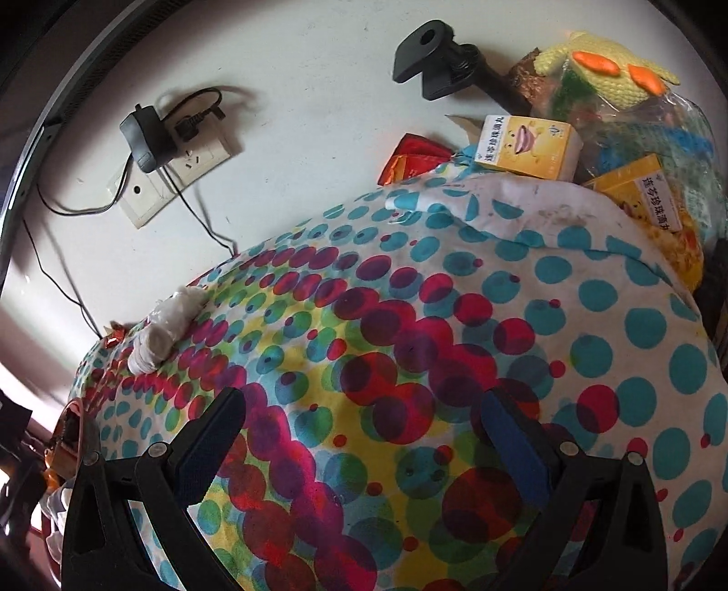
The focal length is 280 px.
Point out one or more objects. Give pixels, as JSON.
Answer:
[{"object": "knitted toy", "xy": [605, 68]}]

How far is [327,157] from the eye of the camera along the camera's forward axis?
282mm

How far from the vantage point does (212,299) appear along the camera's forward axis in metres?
0.29

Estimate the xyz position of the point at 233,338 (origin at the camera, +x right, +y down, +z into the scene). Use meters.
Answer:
(-0.113, 0.026, 0.226)

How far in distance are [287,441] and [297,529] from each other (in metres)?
0.05

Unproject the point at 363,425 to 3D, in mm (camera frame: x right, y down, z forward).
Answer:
(0, 58, 131)

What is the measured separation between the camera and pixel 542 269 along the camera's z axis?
14.8cm

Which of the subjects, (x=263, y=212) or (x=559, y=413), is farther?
(x=263, y=212)

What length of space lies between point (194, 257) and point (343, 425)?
1.068 ft

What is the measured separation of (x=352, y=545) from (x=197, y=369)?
7.89 inches

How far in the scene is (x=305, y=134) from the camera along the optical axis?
0.26 meters

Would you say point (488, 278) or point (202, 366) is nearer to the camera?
point (488, 278)

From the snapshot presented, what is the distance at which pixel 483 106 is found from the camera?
0.25 metres

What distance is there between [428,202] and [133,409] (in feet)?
1.19

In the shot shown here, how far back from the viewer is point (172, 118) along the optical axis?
7.81 inches

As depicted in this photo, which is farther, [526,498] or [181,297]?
[181,297]

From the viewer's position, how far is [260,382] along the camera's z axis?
18.0 cm

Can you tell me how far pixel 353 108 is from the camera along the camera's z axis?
246 mm
